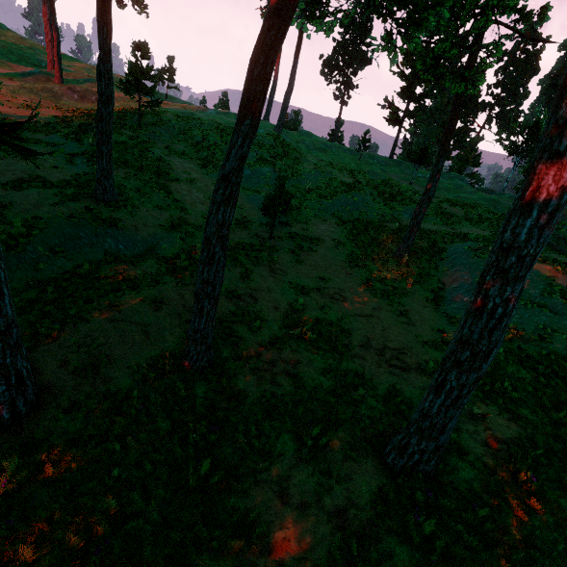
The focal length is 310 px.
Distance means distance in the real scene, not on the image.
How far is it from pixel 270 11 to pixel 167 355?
7832 mm

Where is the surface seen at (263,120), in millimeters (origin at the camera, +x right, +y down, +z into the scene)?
(-2823, -23224, 44749)

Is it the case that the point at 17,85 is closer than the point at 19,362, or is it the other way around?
the point at 19,362

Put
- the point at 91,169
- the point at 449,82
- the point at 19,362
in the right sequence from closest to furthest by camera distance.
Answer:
the point at 19,362
the point at 449,82
the point at 91,169

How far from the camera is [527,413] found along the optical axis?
8.41m

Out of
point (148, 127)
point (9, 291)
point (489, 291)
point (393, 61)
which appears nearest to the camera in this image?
point (489, 291)

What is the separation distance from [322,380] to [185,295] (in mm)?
5681

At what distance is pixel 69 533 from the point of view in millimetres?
4817

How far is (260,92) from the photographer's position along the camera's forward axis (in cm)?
582

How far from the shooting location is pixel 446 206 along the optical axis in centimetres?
3072

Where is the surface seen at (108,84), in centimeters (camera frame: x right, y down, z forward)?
(-670, -763, 1222)

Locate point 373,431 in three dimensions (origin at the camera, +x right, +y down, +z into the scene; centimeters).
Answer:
(229, 379, 771)

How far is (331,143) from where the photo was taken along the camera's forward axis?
41.8 metres

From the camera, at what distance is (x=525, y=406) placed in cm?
866

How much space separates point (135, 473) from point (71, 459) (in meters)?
1.17

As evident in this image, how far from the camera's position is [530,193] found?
4561 mm

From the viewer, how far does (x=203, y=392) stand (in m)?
7.80

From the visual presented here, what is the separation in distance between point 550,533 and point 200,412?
7.48 metres

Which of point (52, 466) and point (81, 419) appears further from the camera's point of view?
point (81, 419)

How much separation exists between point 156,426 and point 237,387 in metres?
2.16

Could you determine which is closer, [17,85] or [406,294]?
[406,294]

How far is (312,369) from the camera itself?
9400 mm

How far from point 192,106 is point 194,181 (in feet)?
84.1
